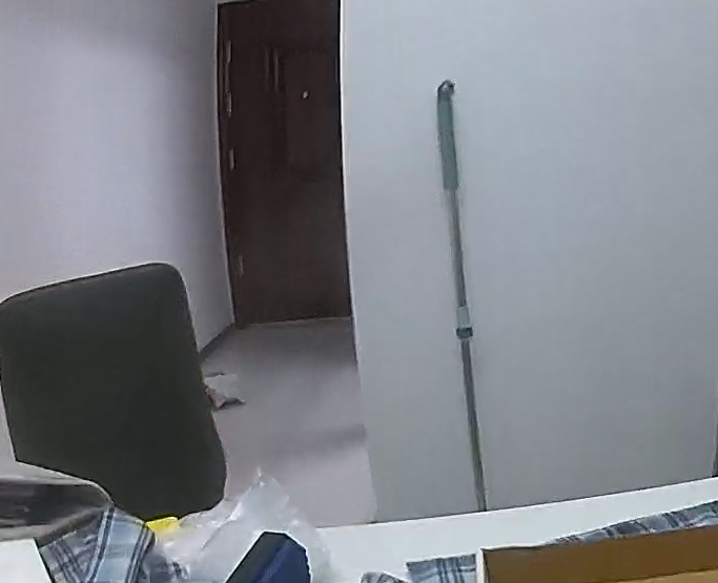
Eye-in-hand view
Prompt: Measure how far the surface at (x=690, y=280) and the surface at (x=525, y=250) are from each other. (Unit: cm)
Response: ~40.3 centimeters

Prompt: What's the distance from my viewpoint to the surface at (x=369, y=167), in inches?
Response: ~56.0 inches

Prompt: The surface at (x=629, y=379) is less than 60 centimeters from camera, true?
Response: no

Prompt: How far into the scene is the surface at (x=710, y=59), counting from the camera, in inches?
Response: ~49.6 inches

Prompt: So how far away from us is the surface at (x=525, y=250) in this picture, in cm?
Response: ~140.8 centimeters

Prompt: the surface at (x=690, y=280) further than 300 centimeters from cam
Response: no

